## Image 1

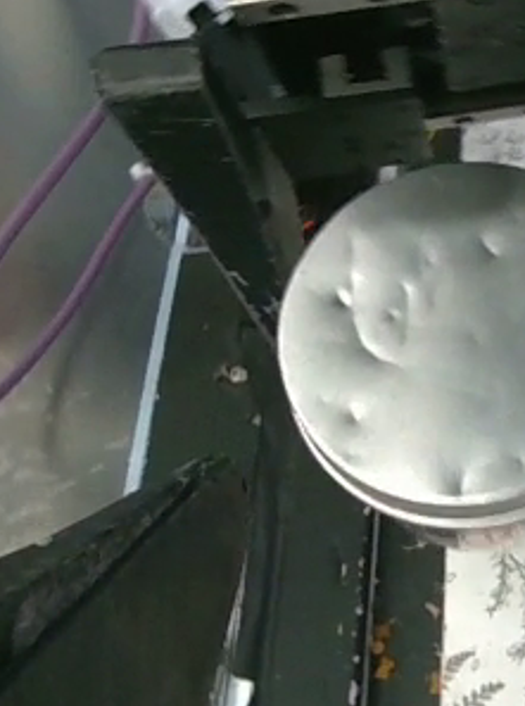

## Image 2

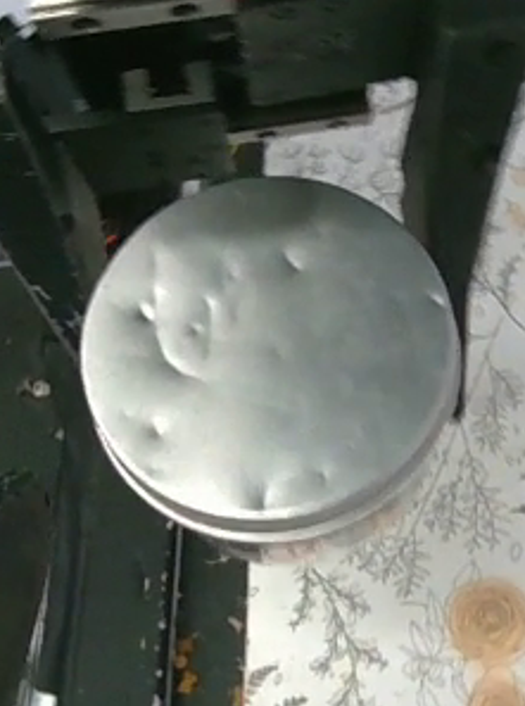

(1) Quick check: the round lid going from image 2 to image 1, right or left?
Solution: right
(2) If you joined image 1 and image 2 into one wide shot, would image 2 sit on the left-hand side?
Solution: no
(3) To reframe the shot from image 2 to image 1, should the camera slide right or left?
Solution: left
